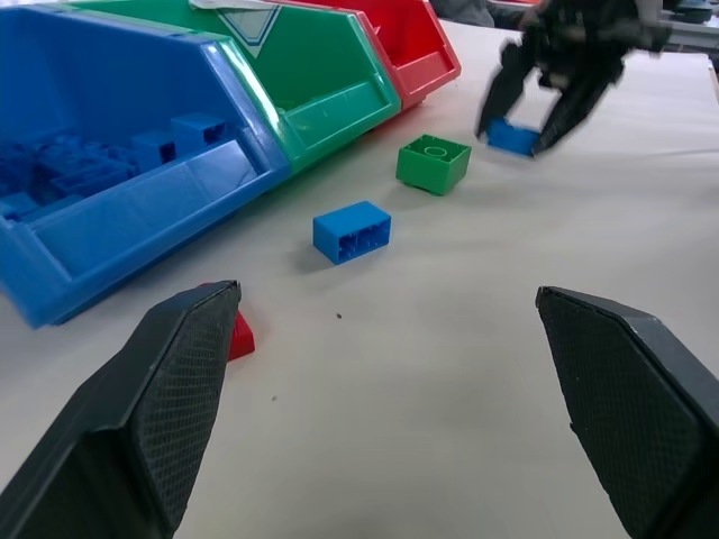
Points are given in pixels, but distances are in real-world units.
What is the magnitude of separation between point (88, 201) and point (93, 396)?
0.341 ft

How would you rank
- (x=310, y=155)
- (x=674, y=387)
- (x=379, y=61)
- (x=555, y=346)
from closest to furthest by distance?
1. (x=674, y=387)
2. (x=555, y=346)
3. (x=310, y=155)
4. (x=379, y=61)

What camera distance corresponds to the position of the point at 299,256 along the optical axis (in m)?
0.200

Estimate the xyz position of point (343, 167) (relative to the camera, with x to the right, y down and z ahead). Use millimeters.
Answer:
(-9, -65, 275)

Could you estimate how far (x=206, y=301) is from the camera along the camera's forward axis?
83 mm

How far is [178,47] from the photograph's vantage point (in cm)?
19.0

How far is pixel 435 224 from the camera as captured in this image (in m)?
0.229

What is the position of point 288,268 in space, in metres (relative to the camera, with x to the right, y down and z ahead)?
(-0.030, -0.001, 0.193)

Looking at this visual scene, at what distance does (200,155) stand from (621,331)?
15.8cm

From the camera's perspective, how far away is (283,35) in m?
0.291

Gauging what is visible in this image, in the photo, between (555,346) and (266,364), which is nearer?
(555,346)

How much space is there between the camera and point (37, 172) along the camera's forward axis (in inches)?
8.94

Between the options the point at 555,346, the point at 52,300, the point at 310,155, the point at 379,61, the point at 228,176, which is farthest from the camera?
the point at 379,61

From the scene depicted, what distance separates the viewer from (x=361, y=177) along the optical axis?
26.7 cm

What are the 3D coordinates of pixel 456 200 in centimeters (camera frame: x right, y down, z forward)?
(5.6, -4.0, 25.1)

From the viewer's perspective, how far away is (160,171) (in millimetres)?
161

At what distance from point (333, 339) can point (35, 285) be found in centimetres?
9.2

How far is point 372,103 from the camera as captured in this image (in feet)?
0.884

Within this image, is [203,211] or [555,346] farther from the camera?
[203,211]

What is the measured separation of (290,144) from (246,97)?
2.8 centimetres

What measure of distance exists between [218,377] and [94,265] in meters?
0.075

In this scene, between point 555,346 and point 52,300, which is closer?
point 555,346

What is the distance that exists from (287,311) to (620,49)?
0.241 meters
